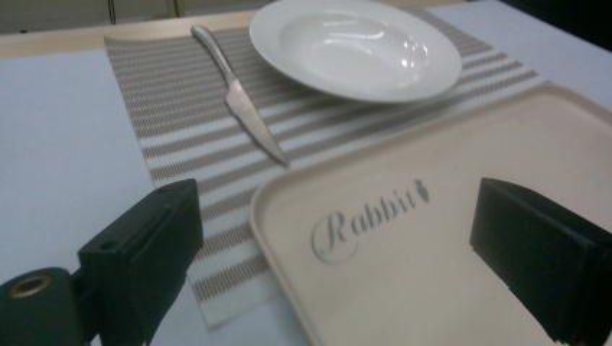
1. At what distance from the camera does point (192, 71) appear?
29.9 centimeters.
2. Work out how far point (544, 229) is from the camera's viewpoint.
6.9 centimeters.
3. How far is point (549, 26) from me, looking through this camera?
49.9 centimeters.
4. Point (549, 26) is how far from point (338, 250)?
56.3 centimeters.
5. Which one is closer up, point (368, 199) or point (97, 257)?
Point (97, 257).
